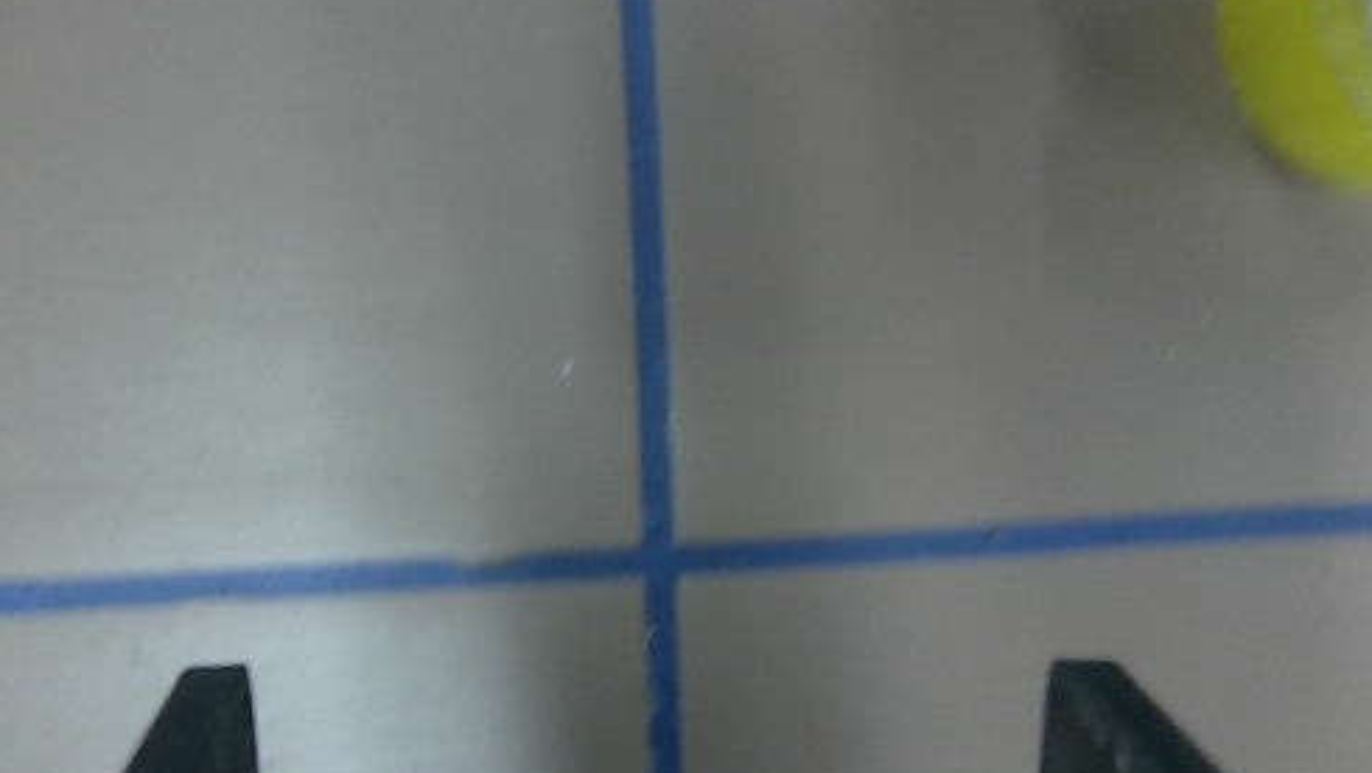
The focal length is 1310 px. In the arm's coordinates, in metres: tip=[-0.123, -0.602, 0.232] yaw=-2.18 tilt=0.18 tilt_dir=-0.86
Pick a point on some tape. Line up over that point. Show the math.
Tape: pixel (1323, 77)
Spot straight below the gripper: (574, 489)
Error right in the image: about 0.197 m
Error up in the image: about 0.112 m
Image right, in the arm's axes = (cos(yaw), sin(yaw)) = (cos(-2.18), sin(-2.18)) = (-0.572, -0.820)
Image up, in the arm's axes = (-sin(yaw), cos(yaw)) = (0.820, -0.572)
Move = error right * image right + error up * image up = 0.197 * (-0.572, -0.820) + 0.112 * (0.820, -0.572) = (-0.021, -0.226) m
Goal = tip + move = (-0.123, -0.602) + (-0.021, -0.226) = (-0.144, -0.828) m
Length of the move = sqrt((-0.021)^2 + (-0.226)^2) = 0.227 m
Lined up before the move (within 0.02 m)? 0.227 >= 0.02, so no
